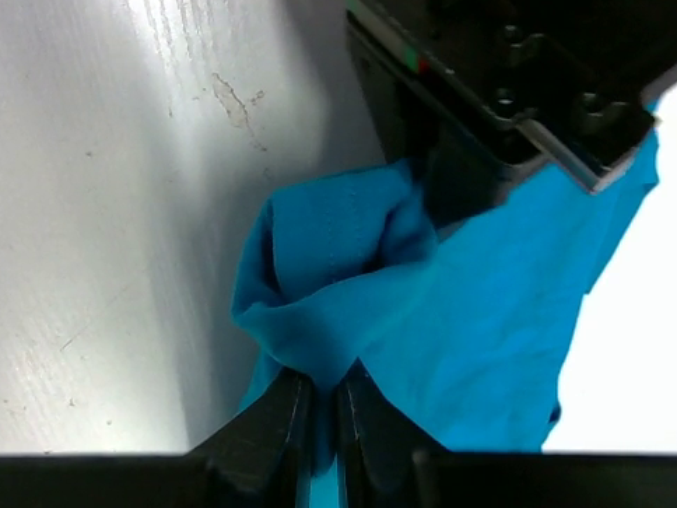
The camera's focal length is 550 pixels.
The estimated depth of the spot at (639, 23) from the camera is 10.3 cm.
Measured from the camera, the farther of the spot at (472, 314) and the spot at (521, 139) is the spot at (472, 314).
From the camera's viewpoint, the closer of the spot at (146, 276) and the spot at (571, 354) is the spot at (146, 276).
Seen from the camera, the spot at (326, 31) lies at a depth of 17.3 cm.
The spot at (333, 322) appears at a camera distance of 11.8 cm.
